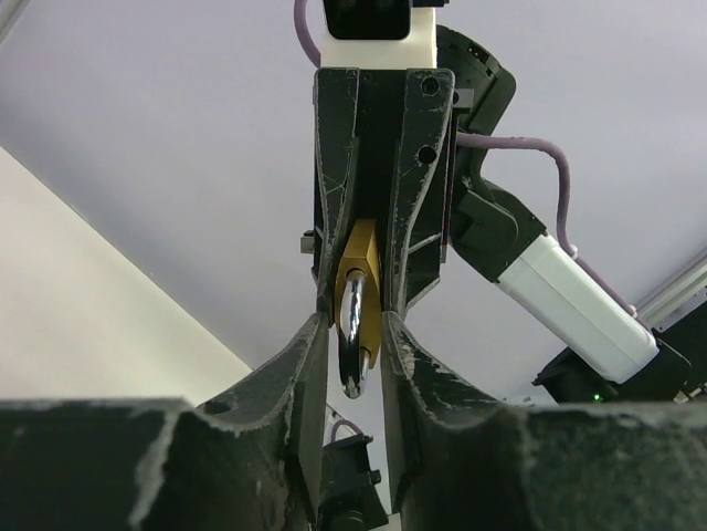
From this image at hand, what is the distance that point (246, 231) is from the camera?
0.702 meters

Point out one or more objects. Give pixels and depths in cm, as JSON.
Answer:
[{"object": "shackle", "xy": [351, 333], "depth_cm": 13.4}]

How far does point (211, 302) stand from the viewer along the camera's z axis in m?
0.735

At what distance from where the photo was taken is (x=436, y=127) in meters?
0.189

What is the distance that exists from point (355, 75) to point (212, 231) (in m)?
0.563

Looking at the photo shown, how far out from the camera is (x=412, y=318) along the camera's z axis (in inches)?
28.74

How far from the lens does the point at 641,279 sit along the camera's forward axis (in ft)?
2.264

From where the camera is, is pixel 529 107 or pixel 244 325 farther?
pixel 244 325

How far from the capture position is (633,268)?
0.686m

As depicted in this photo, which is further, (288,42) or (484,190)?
(288,42)

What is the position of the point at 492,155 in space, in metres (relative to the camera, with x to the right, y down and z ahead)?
(0.200, -0.166, 0.655)

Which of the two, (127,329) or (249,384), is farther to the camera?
(127,329)

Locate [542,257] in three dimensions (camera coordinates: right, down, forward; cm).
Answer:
(13.8, -0.6, 32.4)

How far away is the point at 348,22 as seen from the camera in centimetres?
20.8

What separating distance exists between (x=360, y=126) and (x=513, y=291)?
19.8 cm

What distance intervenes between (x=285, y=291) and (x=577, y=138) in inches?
20.23

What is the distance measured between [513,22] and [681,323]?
60.8cm

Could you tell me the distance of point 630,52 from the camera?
0.609m
